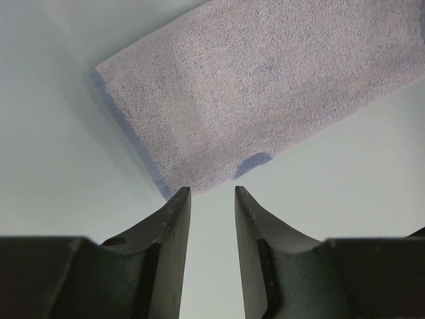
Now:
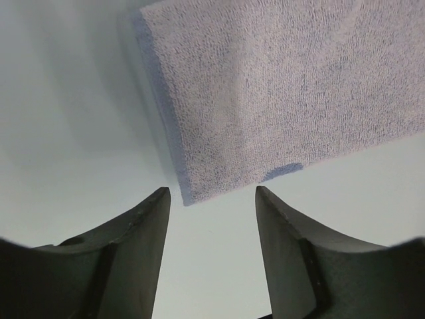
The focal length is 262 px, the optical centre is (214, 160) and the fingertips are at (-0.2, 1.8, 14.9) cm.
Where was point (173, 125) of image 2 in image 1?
[137, 143]
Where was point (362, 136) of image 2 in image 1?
[313, 116]
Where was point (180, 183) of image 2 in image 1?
[161, 191]
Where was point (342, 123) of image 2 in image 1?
[290, 110]
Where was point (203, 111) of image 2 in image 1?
[160, 127]
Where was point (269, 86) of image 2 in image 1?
[213, 96]
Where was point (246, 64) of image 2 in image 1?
[185, 83]
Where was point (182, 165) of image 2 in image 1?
[157, 175]
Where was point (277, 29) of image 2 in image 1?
[201, 51]
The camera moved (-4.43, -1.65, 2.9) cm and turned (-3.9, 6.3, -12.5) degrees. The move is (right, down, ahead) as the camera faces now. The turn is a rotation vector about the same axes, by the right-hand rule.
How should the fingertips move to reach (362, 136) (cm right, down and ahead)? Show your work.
Match in image 1: (313, 116)
Lens distortion: small
Corrected for the turn = (313, 116) rotated by (3.9, -6.3, 12.5) degrees = (291, 118)
Shift in x = 291 − 362 = -71 px
Pixels from centre = 291 − 214 = 77 px
Depth = (focal length × move right − pixels from centre × move ahead) ÷ shift = (262 × (-4.43) − 77 × 2.9) ÷ (-71) = (-1160.66 − 223.3) ÷ (-71) = -1383.96 ÷ (-71) = 19.5 cm
Right of the camera = (x − centre x) × depth ÷ focal length = (362 − 214) × 19.5 ÷ 262 = 11.0 cm
Down from the camera = (y − centre y) × depth ÷ focal length = (136 − 160) × 19.5 ÷ 262 = -1.8 cm
Offset = (right, down, depth) − fingertips = (11.0, -1.8, 19.5) − (-0.2, 1.8, 14.9) = (11.2, -3.6, 4.6) cm
Between the fingers? no
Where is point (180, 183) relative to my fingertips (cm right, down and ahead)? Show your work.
Match in image 1: (161, 191)
Lens distortion: small
Corrected for the turn = (161, 191) rotated by (3.9, -6.3, 12.5) degrees = (127, 158)
Shift in x = 127 − 180 = -53 px
Pixels from centre = 127 − 214 = -87 px
Depth = (focal length × move right − pixels from centre × move ahead) ÷ shift = (262 × (-4.43) − (-87) × 2.9) ÷ (-53) = (-1160.66 − (-252.3)) ÷ (-53) = -908.36 ÷ (-53) = 17.1 cm
Right of the camera = (x − centre x) × depth ÷ focal length = (180 − 214) × 17.1 ÷ 262 = -2.2 cm
Down from the camera = (y − centre y) × depth ÷ focal length = (183 − 160) × 17.1 ÷ 262 = 1.5 cm
Offset = (right, down, depth) − fingertips = (-2.2, 1.5, 17.1) − (-0.2, 1.8, 14.9) = (-2.0, -0.3, 2.2) cm
Between the fingers? no
